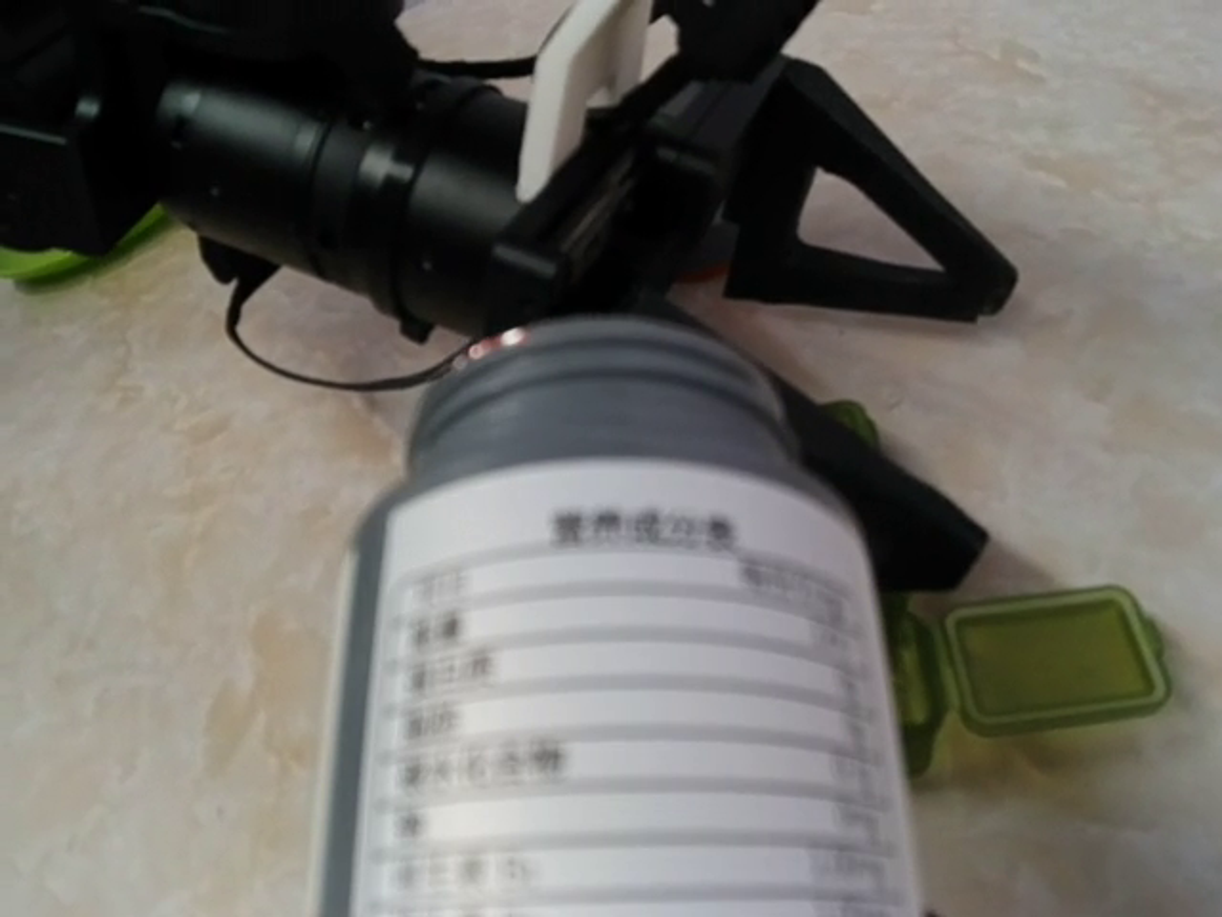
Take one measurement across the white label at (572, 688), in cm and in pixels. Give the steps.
Real span: about 4.1 cm
Edge pixels: (371, 688), (888, 688)
Apparent span = 888 - 371 = 517 px
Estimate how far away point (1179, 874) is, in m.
0.15
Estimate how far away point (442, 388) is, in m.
0.09
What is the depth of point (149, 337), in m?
0.40
